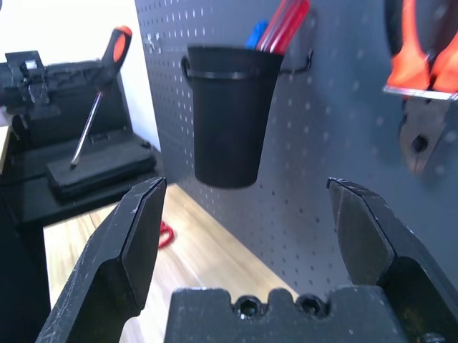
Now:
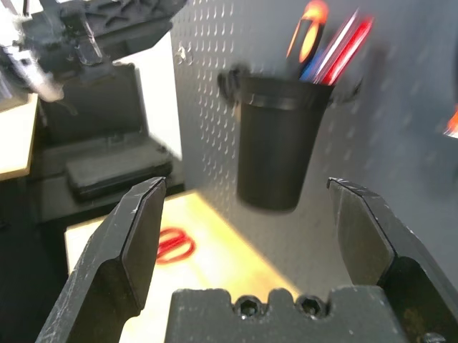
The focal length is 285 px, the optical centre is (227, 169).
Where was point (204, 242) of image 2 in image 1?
[183, 231]
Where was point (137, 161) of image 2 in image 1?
[119, 158]
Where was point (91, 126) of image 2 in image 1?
[72, 126]
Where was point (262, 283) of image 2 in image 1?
[240, 268]
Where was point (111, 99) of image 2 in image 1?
[91, 98]
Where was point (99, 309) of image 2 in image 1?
on the gripper
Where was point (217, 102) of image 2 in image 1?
[187, 89]
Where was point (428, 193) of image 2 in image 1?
[379, 156]
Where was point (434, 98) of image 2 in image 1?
[376, 61]
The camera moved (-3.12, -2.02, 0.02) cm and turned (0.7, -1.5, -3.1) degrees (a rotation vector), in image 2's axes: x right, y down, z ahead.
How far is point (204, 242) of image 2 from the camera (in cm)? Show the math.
In image 1: (183, 231)
Lens distortion: small
Corrected for the turn = (183, 231) rotated by (-0.7, 1.5, 3.1) degrees = (187, 232)
Shift in x = 187 - 204 = -17 px
Pixels from centre = 187 - 227 = -40 px
Depth = (focal length * move right - pixels from centre * move ahead) / shift = (285 * (-3.12) - (-40) * 0.02) / (-17) = (-889.2 - (-0.8)) / (-17) = -888.4 / (-17) = 52.3 cm
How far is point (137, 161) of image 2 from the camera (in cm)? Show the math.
In image 1: (119, 158)
Lens distortion: small
Corrected for the turn = (119, 158) rotated by (-0.7, 1.5, 3.1) degrees = (128, 156)
Shift in x = 128 - 137 = -9 px, too small to triangulate
Depth by eye ≈ 99.7 cm
